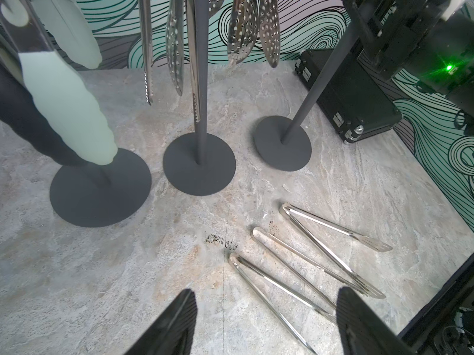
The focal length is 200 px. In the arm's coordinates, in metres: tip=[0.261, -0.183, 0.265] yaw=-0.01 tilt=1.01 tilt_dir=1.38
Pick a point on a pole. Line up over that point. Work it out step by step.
Pole: at (350, 37)
Spot straight below the gripper: (221, 299)
Offset right in the picture: about 0.118 m
Offset up in the picture: about 0.284 m
Picture right, in the arm's axes = (cos(yaw), sin(yaw)) = (cos(-0.01), sin(-0.01)) = (1.000, -0.010)
Picture up, in the arm's axes = (-sin(yaw), cos(yaw)) = (0.010, 1.000)
Move = offset right * picture right + offset up * picture up = 0.118 * (1.000, -0.010) + 0.284 * (0.010, 1.000) = (0.121, 0.283) m
New position = tip + move = (0.261, -0.183) + (0.121, 0.283) = (0.382, 0.100) m
Distance to move = sqrt(0.121^2 + 0.283^2) = 0.308 m
Lined up before moving (within 0.02 m)? 0.308 >= 0.02, so no
